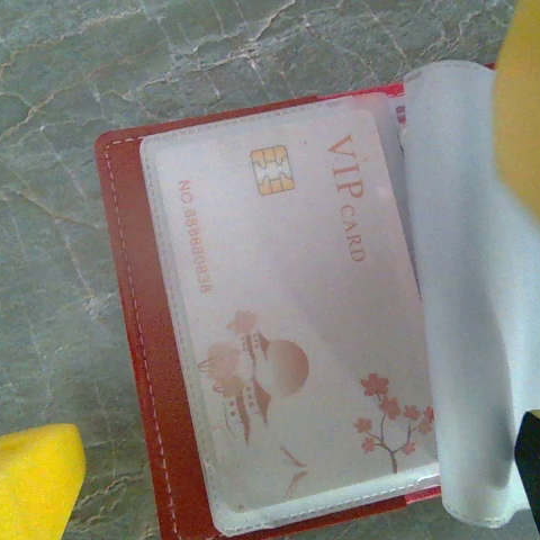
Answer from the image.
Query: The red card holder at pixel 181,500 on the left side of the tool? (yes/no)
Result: yes
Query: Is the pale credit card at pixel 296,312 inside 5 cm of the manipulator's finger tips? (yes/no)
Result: yes
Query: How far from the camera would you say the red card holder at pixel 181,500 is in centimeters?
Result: About 10.3 cm from the camera.
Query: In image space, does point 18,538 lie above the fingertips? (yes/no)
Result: No.
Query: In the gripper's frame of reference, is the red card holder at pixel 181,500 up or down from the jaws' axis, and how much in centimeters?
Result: That's 2.1 cm down, gripper frame.
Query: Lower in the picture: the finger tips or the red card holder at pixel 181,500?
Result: In the picture, the red card holder at pixel 181,500 appears lower than the finger tips.
